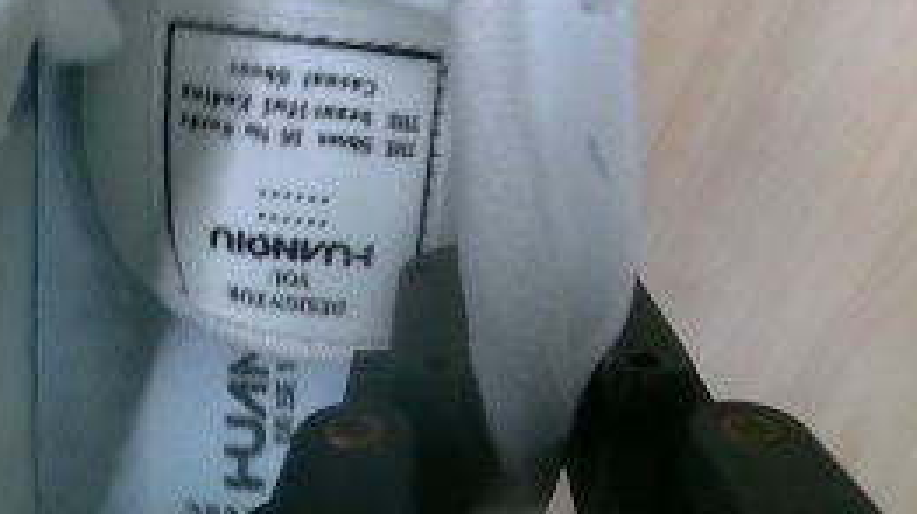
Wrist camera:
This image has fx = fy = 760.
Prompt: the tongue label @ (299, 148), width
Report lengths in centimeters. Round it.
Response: 5 centimeters

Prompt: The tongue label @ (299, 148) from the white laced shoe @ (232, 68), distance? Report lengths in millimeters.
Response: 16 millimeters

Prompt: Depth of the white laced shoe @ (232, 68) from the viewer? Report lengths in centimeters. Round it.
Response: 12 centimeters

